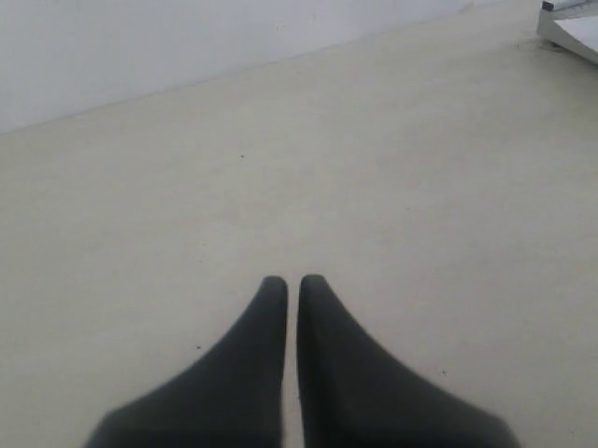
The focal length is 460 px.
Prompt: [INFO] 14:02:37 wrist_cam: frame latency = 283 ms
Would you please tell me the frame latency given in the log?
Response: It is 283 ms.

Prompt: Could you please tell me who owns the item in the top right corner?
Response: Sorry, I can't tell from the photo.

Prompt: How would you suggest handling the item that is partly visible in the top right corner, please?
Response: Please move the camera to see all of it before trying to grasp it.

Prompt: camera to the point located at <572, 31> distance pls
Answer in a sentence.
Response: The camera sees the point located at <572, 31> at a depth of 48.5 centimeters.

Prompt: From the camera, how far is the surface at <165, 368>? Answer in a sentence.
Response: Looking through the camera, the surface at <165, 368> is about 30.3 centimeters away.

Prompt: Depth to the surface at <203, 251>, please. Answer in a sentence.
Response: Judging by eye, the surface at <203, 251> is 38.3 centimeters from the camera.

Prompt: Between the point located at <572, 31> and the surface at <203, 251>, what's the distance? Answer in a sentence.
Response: The point located at <572, 31> and the surface at <203, 251> are 43.8 centimeters apart.

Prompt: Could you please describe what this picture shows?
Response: It shows a mostly bare, pale beige-grey surface with dark gripper fingers at the bottom and part of a whitish object in the top right corner.

